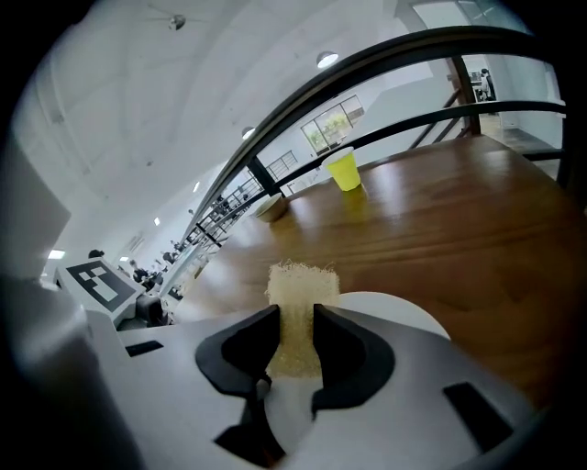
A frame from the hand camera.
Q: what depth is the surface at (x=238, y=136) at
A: Approx. 394.9 centimeters.
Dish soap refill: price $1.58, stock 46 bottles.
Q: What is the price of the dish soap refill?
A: The dish soap refill costs $1.58.
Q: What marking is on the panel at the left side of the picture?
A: A black-and-white square marker pattern
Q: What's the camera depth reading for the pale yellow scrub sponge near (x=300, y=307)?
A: Approx. 10.3 centimeters.
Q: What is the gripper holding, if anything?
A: It is holding a pale yellow, rough-looking sponge between its black fingers.
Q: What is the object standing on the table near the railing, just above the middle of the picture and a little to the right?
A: It is a yellow cup.
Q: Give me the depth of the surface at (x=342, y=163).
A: Approx. 24.8 centimeters.
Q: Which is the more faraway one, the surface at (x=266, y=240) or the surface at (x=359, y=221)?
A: The surface at (x=266, y=240).
